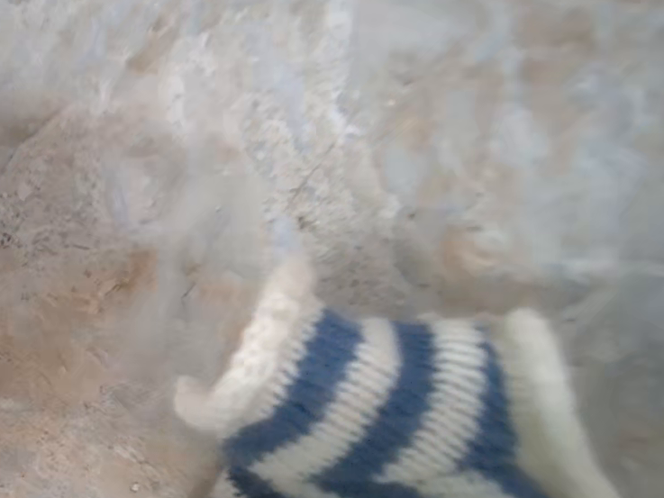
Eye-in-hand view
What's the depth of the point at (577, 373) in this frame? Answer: 5.8 inches
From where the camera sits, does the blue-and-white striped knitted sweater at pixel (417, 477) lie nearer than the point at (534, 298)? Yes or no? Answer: Yes
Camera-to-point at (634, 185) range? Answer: 6.2 inches
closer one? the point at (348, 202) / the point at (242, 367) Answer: The point at (242, 367)
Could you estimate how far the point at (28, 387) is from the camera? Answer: 6.1 inches
